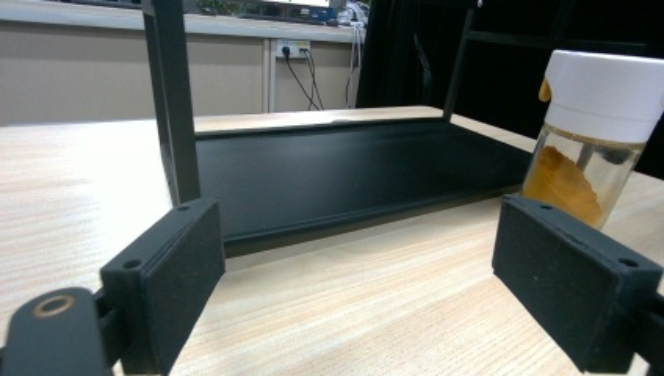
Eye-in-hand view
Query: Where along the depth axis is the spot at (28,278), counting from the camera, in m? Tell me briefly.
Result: The spot at (28,278) has a depth from the camera of 0.203 meters.
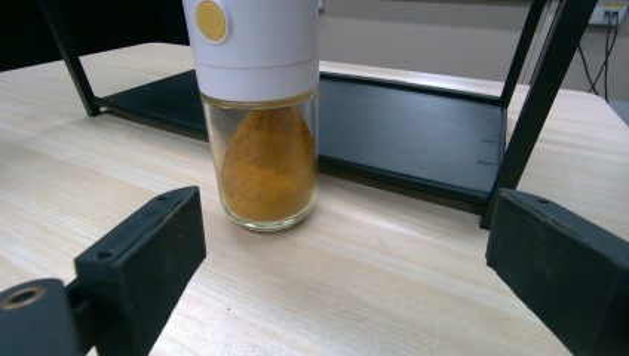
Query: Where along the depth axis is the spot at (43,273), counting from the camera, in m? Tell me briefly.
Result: The spot at (43,273) has a depth from the camera of 0.208 meters.
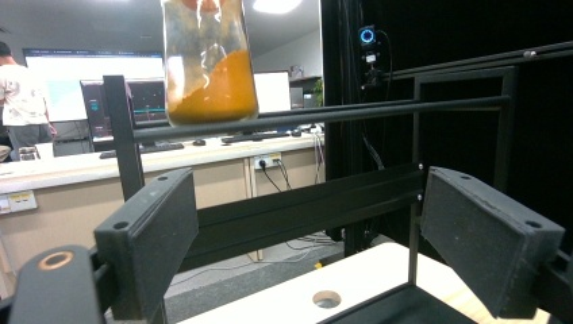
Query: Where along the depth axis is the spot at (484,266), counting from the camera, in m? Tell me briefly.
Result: The spot at (484,266) has a depth from the camera of 0.075 meters.
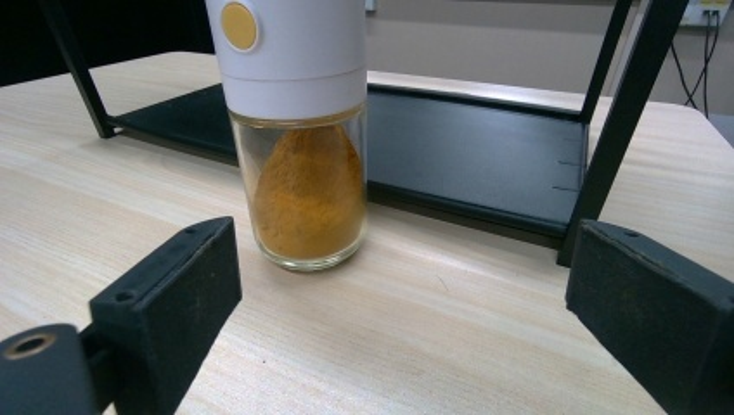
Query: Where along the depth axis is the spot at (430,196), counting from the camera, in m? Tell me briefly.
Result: The spot at (430,196) has a depth from the camera of 0.286 meters.
